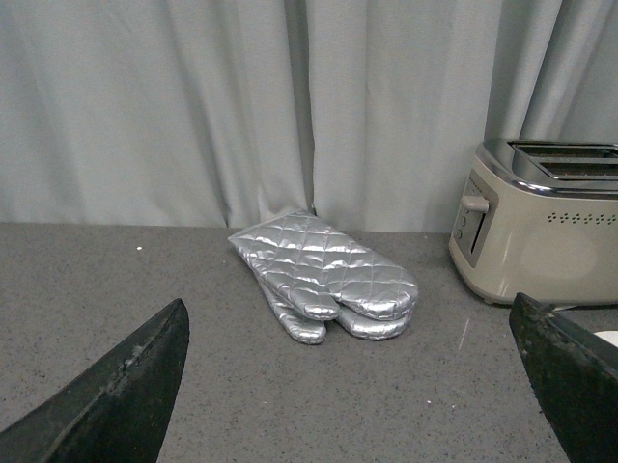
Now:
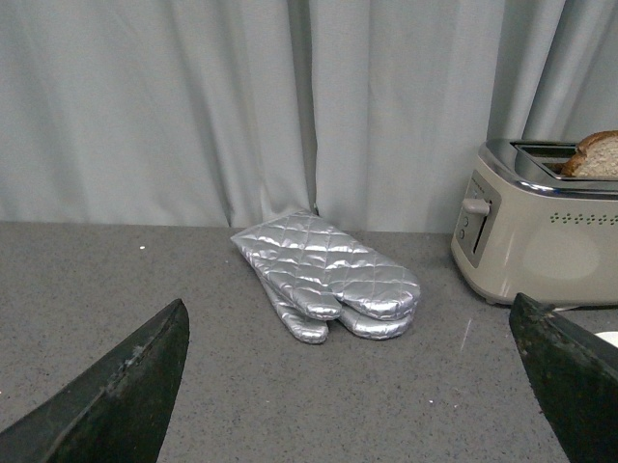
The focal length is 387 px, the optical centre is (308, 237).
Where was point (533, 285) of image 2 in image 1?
[531, 284]
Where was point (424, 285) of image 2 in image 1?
[422, 285]
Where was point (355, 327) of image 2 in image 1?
[353, 327]
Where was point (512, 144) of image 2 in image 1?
[509, 143]
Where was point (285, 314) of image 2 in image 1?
[282, 315]
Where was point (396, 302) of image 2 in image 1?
[394, 302]
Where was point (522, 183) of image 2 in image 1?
[520, 183]
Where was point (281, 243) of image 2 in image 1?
[278, 243]
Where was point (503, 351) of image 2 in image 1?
[501, 351]
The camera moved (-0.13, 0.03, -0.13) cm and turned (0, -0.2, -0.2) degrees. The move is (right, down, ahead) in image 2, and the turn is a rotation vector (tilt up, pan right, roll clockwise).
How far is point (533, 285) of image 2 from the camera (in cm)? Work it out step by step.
Same point in image 1: (531, 284)
Lens distortion: small
Without the rotation = (531, 284) rotated by (0, 0.2, 0.2) degrees = (533, 285)
Shift in x = 533 - 533 = 0 px, too small to triangulate
Depth by eye: about 48.6 cm
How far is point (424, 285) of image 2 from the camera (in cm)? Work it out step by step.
Same point in image 1: (422, 285)
Lens distortion: small
Without the rotation = (422, 285) rotated by (0, 0.2, 0.2) degrees = (423, 285)
Shift in x = 423 - 424 = -1 px, too small to triangulate
Depth by eye: about 56.1 cm
